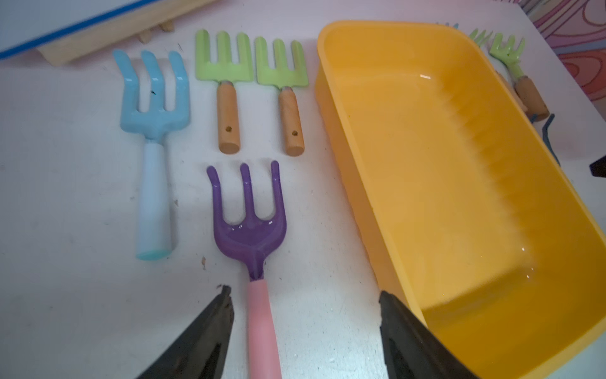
Please report the left/right offset of the purple hand rake at (250, 236) from the gripper. Answer in a sentence.
=> For the fingers to line up with the purple hand rake at (250, 236), the hand should shift 0.051 metres left.
how far do the fingers have to go forward to get to the purple hand rake at (250, 236)
Answer in a sentence.
=> Ignoring sideways offset, the purple hand rake at (250, 236) is ahead of the fingertips along the approach axis by 0.100 metres.
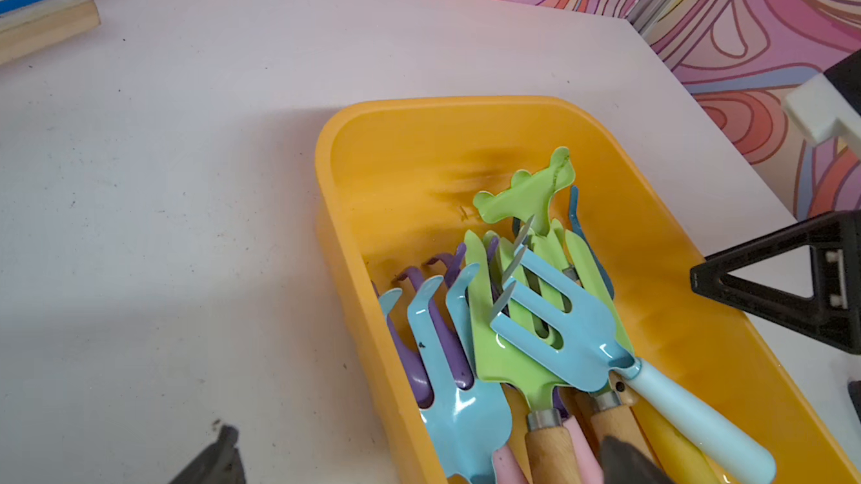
Please report the left/right offset of the light-blue hand rake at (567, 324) from the gripper. Answer in a sentence.
=> For the fingers to line up with the light-blue hand rake, the hand should shift 0.091 metres right.
how far do the fingers have to go forward to get to the light-blue hand rake
Answer in a sentence.
=> Ignoring sideways offset, the light-blue hand rake is ahead of the fingertips along the approach axis by 0.145 metres.
